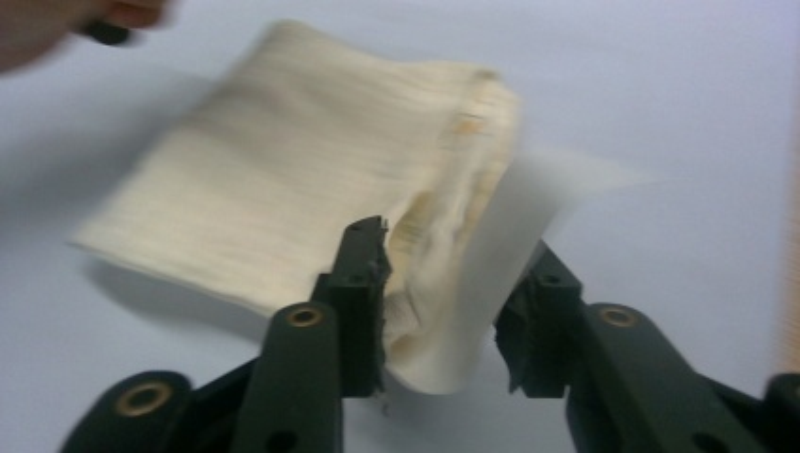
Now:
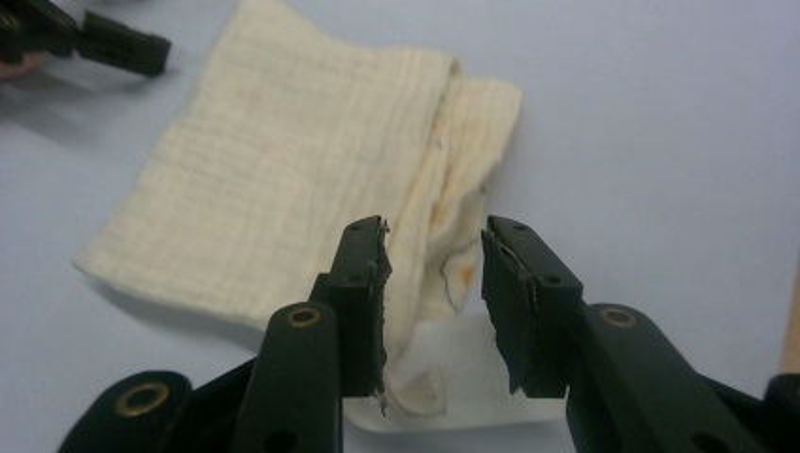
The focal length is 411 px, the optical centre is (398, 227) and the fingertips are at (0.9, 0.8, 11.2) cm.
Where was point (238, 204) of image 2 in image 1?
[247, 193]
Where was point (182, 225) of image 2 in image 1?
[189, 208]
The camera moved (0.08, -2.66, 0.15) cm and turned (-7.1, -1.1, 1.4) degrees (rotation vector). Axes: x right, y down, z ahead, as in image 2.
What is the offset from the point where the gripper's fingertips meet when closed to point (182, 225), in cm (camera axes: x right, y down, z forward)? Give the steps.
Same point in image 1: (189, 208)
Lens distortion: small
Without the rotation = (189, 208) rotated by (7.1, 1.1, -1.4) degrees = (195, 162)
Disparity in y = 162 - 225 = -63 px
Pixels from centre = 162 - 227 = -65 px
Depth = (focal length × move down - pixels from centre × move ahead) / disparity = (411 × (-2.66) - (-65) × 0.15) / (-63) = (-1093.26 - (-9.75)) / (-63) = -1083.51 / (-63) = 17.2 cm
Right of the camera = (x - centre x) × depth / focal length = (182 - 398) × 17.2 / 411 = -9.0 cm
Down from the camera = (y - centre y) × depth / focal length = (225 - 227) × 17.2 / 411 = -0.1 cm
Offset = (right, down, depth) - fingertips = (-9.0, -0.1, 17.2) - (0.9, 0.8, 11.2) = (-9.9, -0.9, 6.0) cm
Would closing now pinch that exact spot? no
